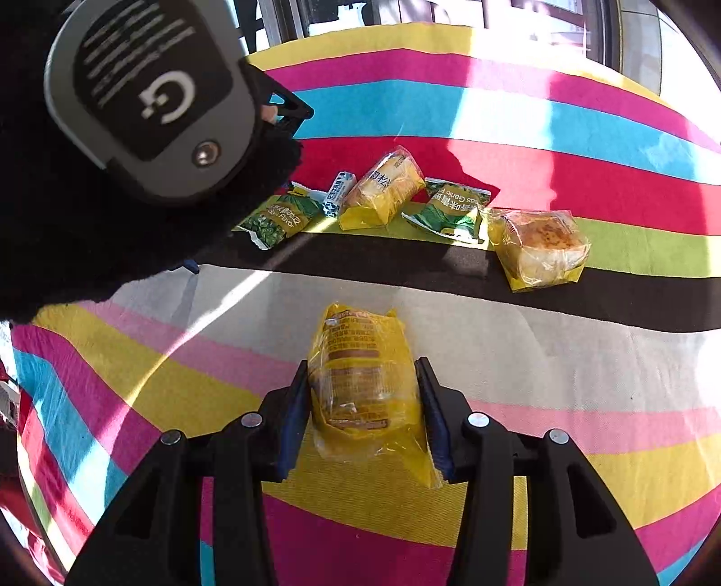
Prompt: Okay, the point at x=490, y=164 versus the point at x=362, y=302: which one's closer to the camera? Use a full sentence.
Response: Between the point at x=490, y=164 and the point at x=362, y=302, the lens is nearest to the point at x=362, y=302.

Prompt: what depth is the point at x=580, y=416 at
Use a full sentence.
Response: Measured from the camera, the point at x=580, y=416 is 96 mm away.

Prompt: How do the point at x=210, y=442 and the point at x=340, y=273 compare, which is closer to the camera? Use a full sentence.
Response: Depth-wise, of the point at x=210, y=442 and the point at x=340, y=273, the nearer is the point at x=210, y=442.

